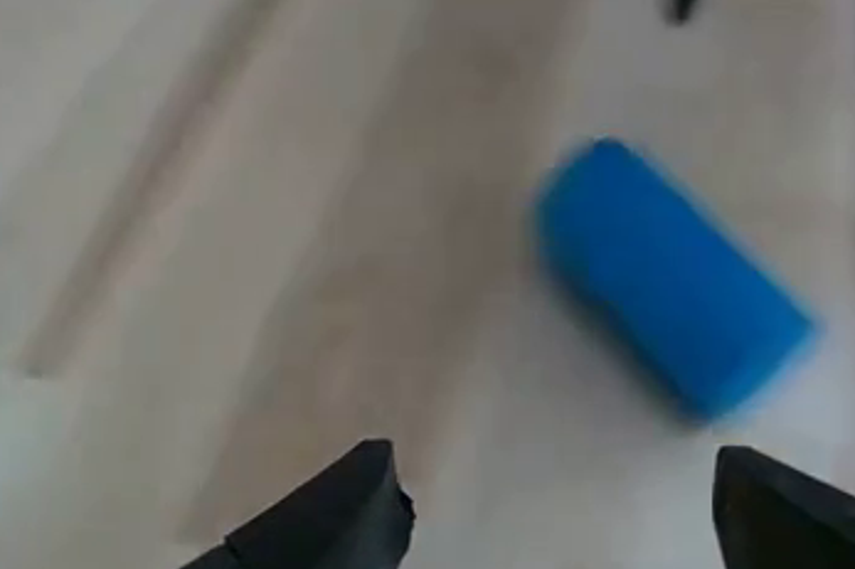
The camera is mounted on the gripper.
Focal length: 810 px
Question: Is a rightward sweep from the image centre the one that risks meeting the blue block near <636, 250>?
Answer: yes

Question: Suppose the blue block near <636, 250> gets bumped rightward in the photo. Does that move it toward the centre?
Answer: no

